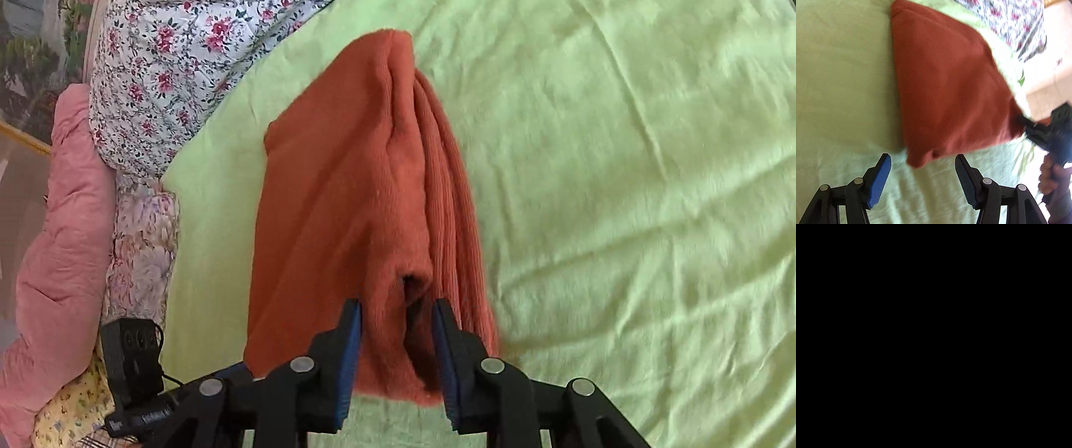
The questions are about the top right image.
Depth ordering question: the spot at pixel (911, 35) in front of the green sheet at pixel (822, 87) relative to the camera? Nope.
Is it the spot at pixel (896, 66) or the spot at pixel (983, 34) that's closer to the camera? The spot at pixel (896, 66).
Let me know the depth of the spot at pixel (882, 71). Somewhere near 0.149 m.
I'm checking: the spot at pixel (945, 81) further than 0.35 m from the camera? Nope.
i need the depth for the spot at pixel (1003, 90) The spot at pixel (1003, 90) sits about 0.229 m away.
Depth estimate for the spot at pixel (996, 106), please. Somewhere near 0.206 m.
